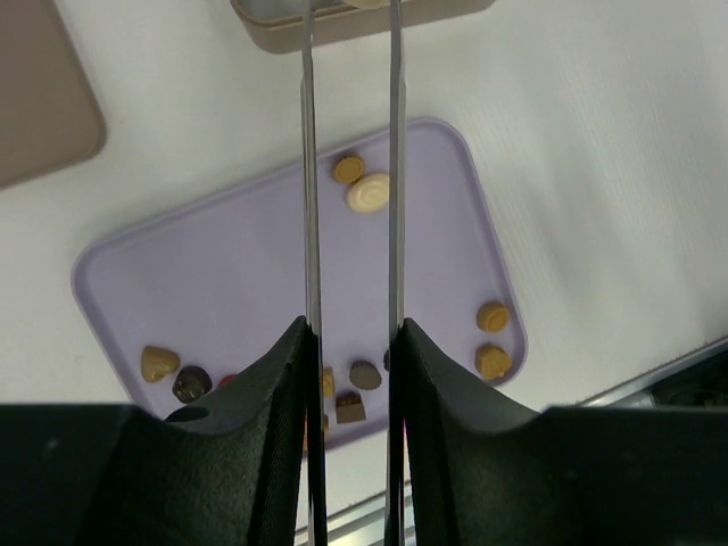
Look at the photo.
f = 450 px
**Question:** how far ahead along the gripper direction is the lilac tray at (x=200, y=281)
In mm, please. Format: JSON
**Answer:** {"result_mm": 131}

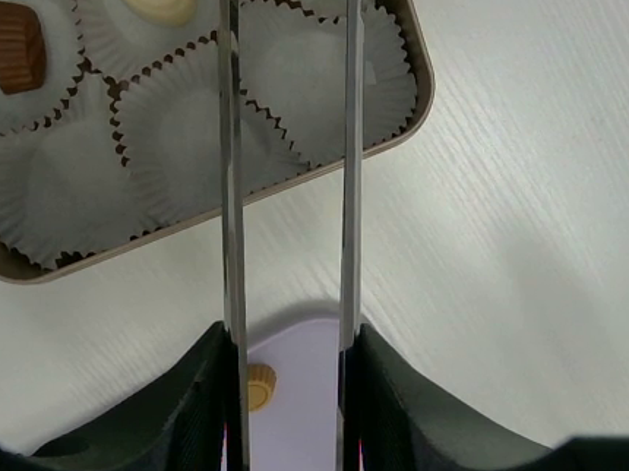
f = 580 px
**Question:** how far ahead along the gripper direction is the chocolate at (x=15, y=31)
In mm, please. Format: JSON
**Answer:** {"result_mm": 132}

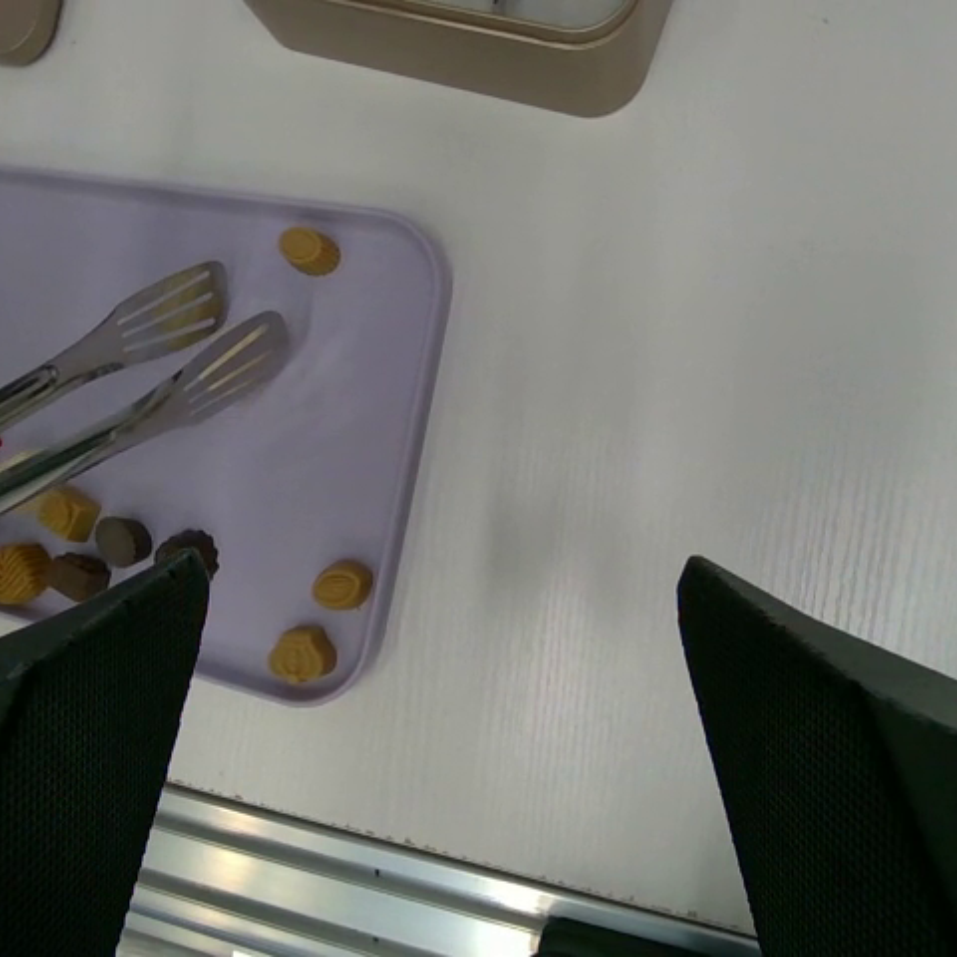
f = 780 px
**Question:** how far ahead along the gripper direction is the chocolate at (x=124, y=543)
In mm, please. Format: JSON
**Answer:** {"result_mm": 123}

